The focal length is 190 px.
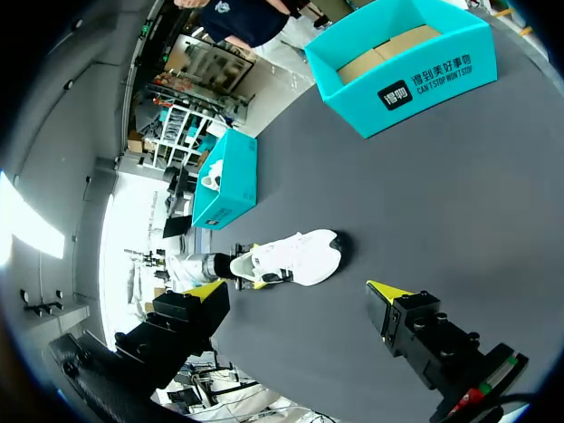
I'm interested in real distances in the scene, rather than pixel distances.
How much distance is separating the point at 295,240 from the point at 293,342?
11.42 inches

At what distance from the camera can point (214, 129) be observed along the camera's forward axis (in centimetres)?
321.6

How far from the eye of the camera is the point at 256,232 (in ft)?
2.036

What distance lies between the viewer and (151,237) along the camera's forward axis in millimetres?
3431

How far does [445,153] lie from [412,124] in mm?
91

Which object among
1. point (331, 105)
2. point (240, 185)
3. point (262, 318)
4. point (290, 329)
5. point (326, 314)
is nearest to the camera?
point (331, 105)

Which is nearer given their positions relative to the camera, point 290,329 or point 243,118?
point 290,329

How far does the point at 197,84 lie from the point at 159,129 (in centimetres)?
116.4

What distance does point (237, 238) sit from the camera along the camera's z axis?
726 mm

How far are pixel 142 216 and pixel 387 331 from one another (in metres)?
4.650

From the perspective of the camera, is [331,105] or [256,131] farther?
[256,131]

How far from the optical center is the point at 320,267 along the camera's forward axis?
1.109 ft

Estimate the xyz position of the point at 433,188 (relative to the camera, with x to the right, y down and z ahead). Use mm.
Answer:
(244, -39, 236)

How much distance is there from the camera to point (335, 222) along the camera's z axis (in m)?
0.386

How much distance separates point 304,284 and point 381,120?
37.1 cm

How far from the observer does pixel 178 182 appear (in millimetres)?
3281

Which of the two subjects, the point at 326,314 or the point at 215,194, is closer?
the point at 326,314

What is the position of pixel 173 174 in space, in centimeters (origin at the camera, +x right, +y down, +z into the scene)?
(-262.1, -89.0, 397.8)

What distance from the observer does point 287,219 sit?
50.9cm

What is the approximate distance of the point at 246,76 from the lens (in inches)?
160.90

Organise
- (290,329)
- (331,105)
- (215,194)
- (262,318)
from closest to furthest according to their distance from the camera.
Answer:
(331,105)
(290,329)
(262,318)
(215,194)

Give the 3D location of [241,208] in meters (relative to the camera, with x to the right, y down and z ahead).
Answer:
(-0.147, -0.010, 0.676)

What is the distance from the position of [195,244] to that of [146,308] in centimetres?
344.1
